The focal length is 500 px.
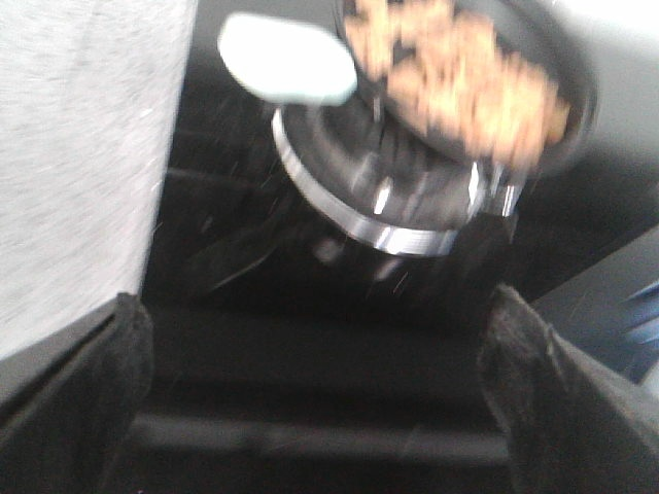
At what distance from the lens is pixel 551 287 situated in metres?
0.353

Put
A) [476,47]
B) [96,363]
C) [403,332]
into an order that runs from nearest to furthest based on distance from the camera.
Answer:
1. [96,363]
2. [403,332]
3. [476,47]

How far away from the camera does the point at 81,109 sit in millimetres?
286

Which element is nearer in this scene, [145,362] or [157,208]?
[145,362]

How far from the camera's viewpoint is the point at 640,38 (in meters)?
0.593

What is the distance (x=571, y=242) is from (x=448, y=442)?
0.188 m

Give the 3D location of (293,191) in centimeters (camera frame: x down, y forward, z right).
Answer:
(-2.0, 31.0, -2.2)

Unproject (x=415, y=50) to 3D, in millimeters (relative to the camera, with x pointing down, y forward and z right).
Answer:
(-105, 306, 51)

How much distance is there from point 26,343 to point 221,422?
9.3 centimetres

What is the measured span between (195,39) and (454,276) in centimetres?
23.2

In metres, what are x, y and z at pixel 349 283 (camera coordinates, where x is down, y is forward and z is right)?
(0.035, 0.296, 0.011)

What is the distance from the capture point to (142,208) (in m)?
0.272

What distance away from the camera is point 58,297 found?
237 millimetres

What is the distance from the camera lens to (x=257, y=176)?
1.006 feet

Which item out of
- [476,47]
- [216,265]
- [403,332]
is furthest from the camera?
[476,47]

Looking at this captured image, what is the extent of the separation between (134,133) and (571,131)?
26.2 centimetres

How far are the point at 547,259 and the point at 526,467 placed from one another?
30.3cm

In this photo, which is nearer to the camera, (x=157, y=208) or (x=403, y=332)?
(x=157, y=208)

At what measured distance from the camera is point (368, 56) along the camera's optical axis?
0.289 metres

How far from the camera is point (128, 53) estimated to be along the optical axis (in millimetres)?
316

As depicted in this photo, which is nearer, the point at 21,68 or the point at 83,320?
the point at 83,320

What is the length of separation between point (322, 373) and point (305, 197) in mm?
105

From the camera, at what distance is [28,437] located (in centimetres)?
6.3
